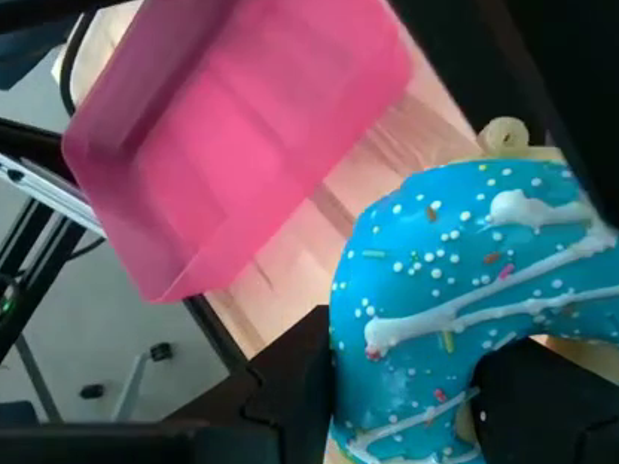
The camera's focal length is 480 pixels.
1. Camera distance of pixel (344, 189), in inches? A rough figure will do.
14 in
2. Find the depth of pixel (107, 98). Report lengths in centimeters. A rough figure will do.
42 cm
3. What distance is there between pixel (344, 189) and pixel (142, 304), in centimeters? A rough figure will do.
151 cm
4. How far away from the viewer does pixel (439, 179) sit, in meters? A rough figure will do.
0.08 m
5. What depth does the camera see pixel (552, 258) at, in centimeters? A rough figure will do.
7 cm
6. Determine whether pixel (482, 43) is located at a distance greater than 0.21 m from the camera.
nope
